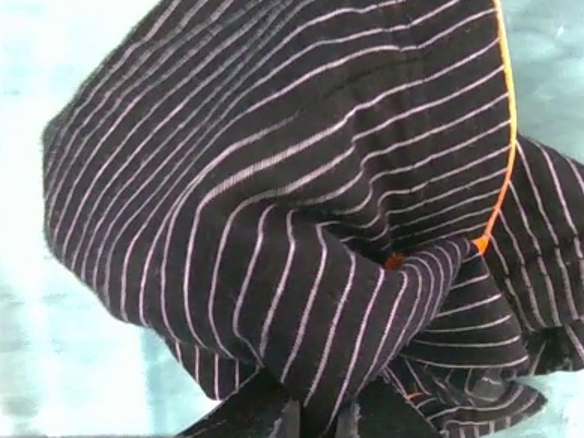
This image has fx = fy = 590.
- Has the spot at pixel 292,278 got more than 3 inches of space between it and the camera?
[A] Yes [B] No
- A
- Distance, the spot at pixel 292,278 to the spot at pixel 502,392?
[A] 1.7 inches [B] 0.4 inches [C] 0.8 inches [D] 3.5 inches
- D
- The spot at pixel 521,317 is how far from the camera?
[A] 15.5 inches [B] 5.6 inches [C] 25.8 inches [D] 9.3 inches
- B
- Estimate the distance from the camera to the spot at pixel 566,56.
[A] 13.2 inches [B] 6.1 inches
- B
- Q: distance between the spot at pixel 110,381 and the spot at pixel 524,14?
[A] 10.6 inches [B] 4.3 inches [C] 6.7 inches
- C
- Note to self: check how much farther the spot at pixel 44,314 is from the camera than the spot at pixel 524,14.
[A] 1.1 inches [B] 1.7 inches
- B
